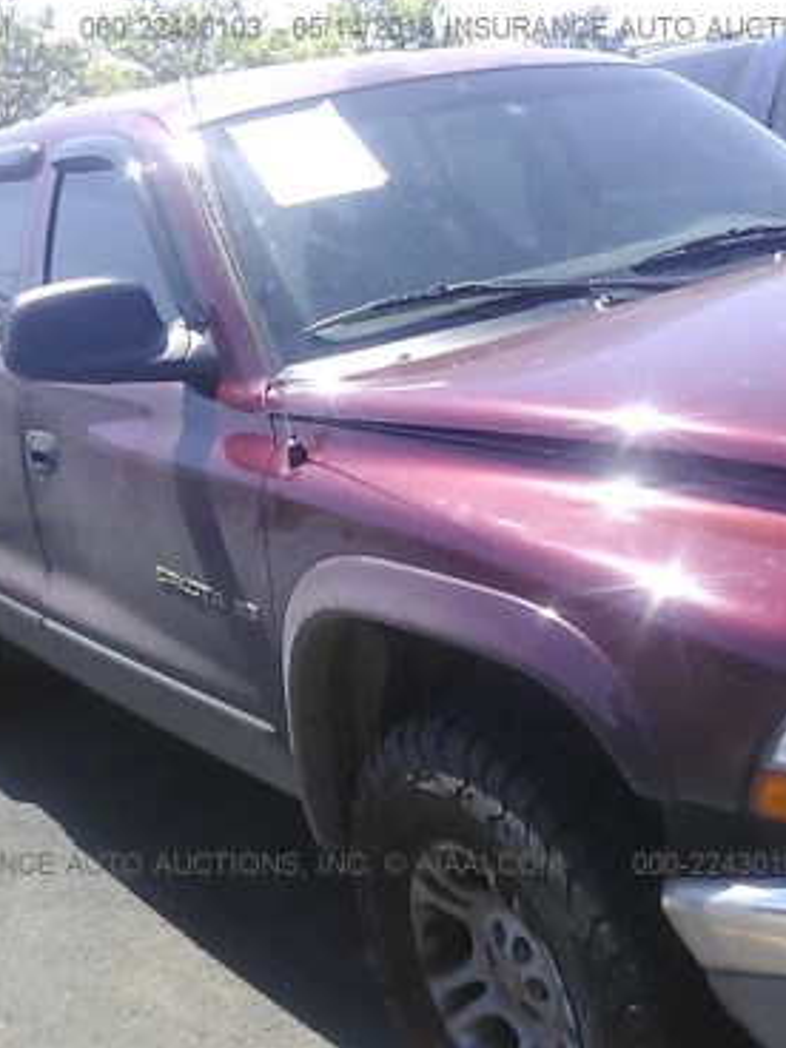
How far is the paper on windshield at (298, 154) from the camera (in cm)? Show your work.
Endpoints: (226, 128), (389, 177)
True size ≈ 36.4 cm
Size in the image = √((389 − 226)² + (177 − 128)²) = 170 px
Focal length ≈ 1630 px
Distance from the camera = focal length × true size ÷ size in the image = 1630 × 36.4 ÷ 170 = 349.0 cm
